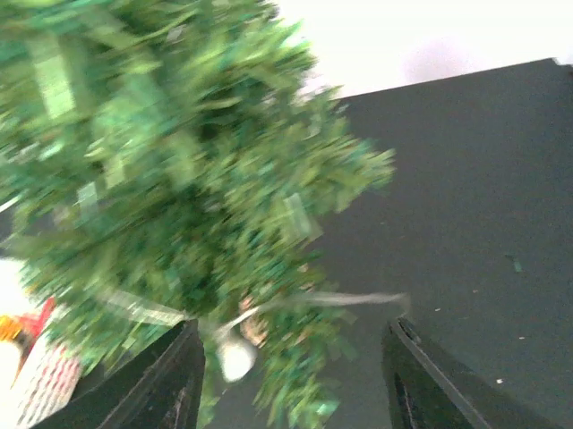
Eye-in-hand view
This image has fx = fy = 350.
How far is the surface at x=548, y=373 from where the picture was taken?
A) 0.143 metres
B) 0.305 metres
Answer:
B)
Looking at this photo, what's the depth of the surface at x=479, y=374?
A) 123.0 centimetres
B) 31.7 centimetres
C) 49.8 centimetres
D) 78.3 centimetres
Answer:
B)
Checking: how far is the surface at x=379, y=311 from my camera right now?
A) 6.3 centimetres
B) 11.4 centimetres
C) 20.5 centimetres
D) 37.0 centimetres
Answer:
D)
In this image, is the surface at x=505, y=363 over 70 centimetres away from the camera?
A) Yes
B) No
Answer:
B)
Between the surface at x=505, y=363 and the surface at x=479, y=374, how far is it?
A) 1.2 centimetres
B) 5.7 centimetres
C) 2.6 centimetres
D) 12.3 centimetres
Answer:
C)
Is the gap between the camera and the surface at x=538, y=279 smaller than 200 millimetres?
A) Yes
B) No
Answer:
B)
